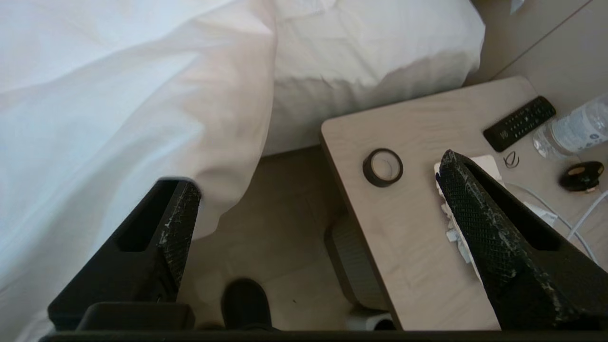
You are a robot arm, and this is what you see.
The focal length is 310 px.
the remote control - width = 0.045 m
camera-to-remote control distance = 0.541 m
